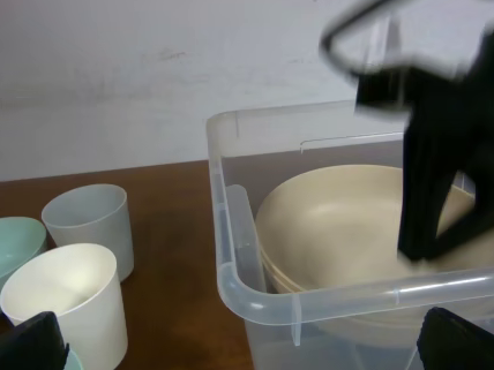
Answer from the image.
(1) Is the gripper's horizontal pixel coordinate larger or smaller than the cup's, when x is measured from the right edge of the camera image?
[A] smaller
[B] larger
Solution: [A] smaller
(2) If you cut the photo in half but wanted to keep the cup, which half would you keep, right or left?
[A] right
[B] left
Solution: [B] left
